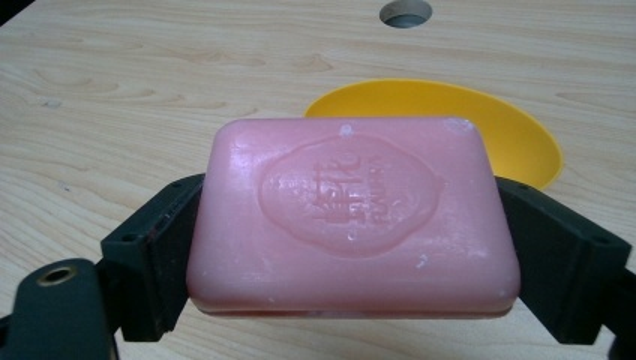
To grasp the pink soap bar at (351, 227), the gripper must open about 1.9in.
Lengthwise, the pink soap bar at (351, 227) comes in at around 2.8in.
